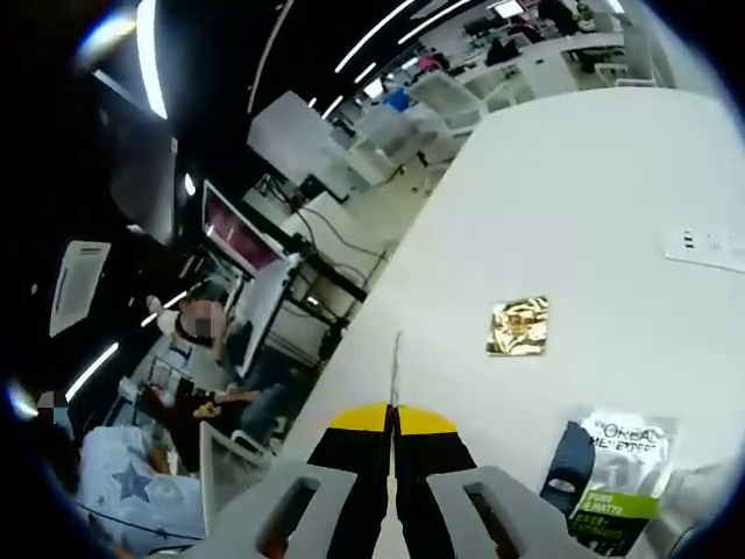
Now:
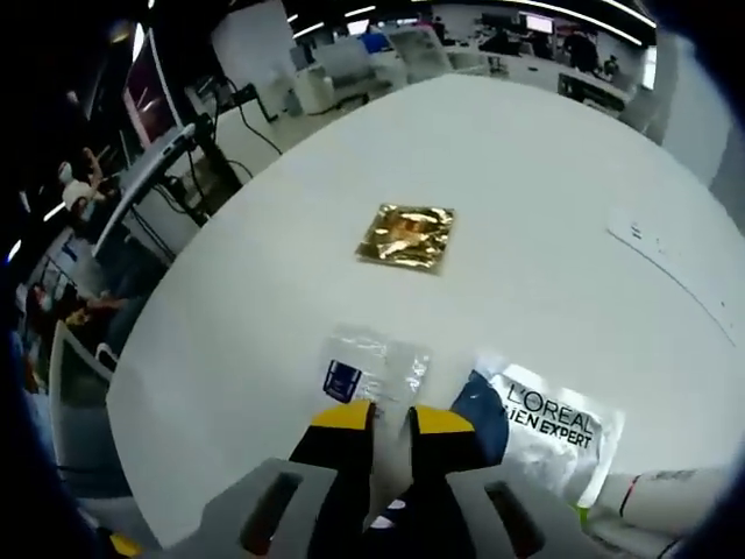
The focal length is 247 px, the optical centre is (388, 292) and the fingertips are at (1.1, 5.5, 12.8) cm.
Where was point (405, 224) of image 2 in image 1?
[516, 319]
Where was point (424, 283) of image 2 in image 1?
[538, 364]
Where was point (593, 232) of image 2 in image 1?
[652, 265]
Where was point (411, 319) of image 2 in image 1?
[532, 394]
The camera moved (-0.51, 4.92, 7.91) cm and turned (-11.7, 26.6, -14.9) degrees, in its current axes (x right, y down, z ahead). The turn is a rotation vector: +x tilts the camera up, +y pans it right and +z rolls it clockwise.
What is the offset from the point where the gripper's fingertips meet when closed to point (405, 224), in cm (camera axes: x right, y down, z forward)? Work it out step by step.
In image 1: (516, 319)
Lens distortion: too large to triangulate
Depth by eye ≈ 19.3 cm
Right of the camera ≈ 1.4 cm
Down from the camera ≈ -5.5 cm
Offset = (right, down, depth) - fingertips = (1.4, -5.5, 19.3) - (1.1, 5.5, 12.8) = (0.3, -11.0, 6.5) cm
If I closed now, would that point be between the fingertips? no
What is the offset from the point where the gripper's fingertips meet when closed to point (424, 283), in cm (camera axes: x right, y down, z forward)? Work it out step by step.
In image 1: (538, 364)
Lens distortion: too large to triangulate
Depth by eye ≈ 16.3 cm
Right of the camera = (x - centre x) × depth / focal length = (424 - 388) × 16.3 / 247 = 2.4 cm
Down from the camera = (y - centre y) × depth / focal length = (283 - 292) × 16.3 / 247 = -0.6 cm
Offset = (right, down, depth) - fingertips = (2.4, -0.6, 16.3) - (1.1, 5.5, 12.8) = (1.3, -6.1, 3.5) cm
If I closed now, would that point be between the fingertips? no
